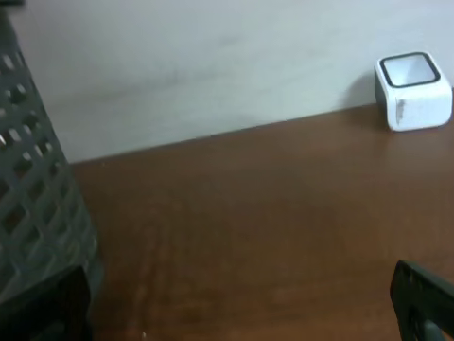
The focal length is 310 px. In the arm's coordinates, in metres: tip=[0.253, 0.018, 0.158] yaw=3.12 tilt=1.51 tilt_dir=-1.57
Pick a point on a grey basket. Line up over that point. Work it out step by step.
Grey basket: pixel (17, 231)
Where the gripper would land: below the image
Error right in the image: about -0.176 m
Error up in the image: about 0.104 m
Image right, in the arm's axes = (cos(yaw), sin(yaw)) = (cos(3.12), sin(3.12)) = (-1.000, 0.022)
Image up, in the arm's axes = (-sin(yaw), cos(yaw)) = (-0.022, -1.000)
Move = error right * image right + error up * image up = -0.176 * (-1.000, 0.022) + 0.104 * (-0.022, -1.000) = (0.174, -0.108) m
Target = tip + move = (0.253, 0.018) + (0.174, -0.108) = (0.427, -0.090) m
Distance to move = sqrt(0.174^2 + (-0.108)^2) = 0.205 m
Lined up already (within 0.02 m)? 0.205 >= 0.02, so no
